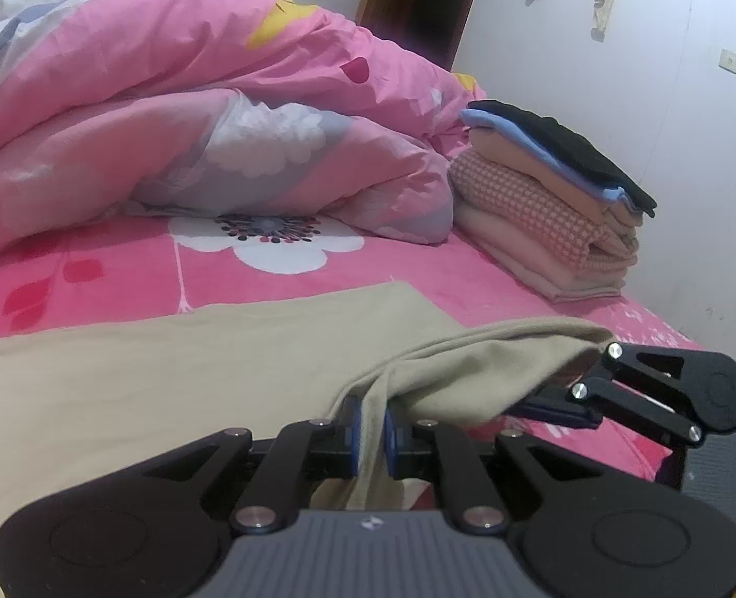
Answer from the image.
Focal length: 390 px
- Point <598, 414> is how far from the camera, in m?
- Roughly 0.148 m from the viewpoint.
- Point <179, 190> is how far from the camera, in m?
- Roughly 0.387 m from the viewpoint.
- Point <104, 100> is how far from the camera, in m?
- Roughly 0.275 m from the viewpoint.
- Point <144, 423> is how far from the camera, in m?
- Roughly 0.164 m from the viewpoint.
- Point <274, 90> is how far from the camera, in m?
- Roughly 0.394 m from the viewpoint.
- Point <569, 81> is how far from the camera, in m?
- Roughly 1.288 m from the viewpoint.
